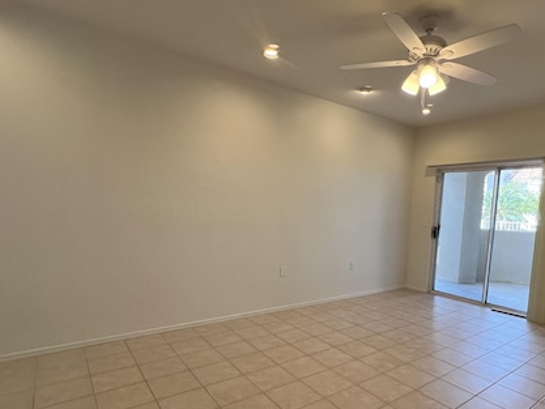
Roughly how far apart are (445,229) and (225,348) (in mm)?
4149

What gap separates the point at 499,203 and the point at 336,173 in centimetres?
243

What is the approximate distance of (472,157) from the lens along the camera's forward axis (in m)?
4.39

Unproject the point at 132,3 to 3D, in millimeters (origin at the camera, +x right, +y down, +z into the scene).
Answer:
(-964, -1435, 2794)

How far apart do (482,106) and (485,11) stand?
2202 mm

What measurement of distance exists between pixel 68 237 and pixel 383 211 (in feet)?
13.1

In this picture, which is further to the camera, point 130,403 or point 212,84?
point 212,84

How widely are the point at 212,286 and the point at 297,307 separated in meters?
1.20

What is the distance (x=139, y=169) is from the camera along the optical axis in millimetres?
3386

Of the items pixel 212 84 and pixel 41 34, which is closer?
pixel 41 34

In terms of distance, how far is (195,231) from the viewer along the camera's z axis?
143 inches

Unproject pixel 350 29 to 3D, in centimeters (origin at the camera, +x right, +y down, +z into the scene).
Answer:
(65, -135, 265)

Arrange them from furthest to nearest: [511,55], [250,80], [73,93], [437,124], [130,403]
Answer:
1. [437,124]
2. [250,80]
3. [73,93]
4. [511,55]
5. [130,403]

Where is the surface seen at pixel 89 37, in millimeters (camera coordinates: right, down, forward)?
(-1470, -1363, 3243)

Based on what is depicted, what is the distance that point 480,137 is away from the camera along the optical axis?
437 cm

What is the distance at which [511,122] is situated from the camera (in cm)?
401

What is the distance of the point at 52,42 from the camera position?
312 cm

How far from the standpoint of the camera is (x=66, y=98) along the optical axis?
315 centimetres

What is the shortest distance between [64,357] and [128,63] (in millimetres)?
2609

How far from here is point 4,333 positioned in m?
2.88

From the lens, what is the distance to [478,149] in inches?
172

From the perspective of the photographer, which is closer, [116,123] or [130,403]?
[130,403]

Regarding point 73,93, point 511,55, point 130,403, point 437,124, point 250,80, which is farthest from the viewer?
point 437,124
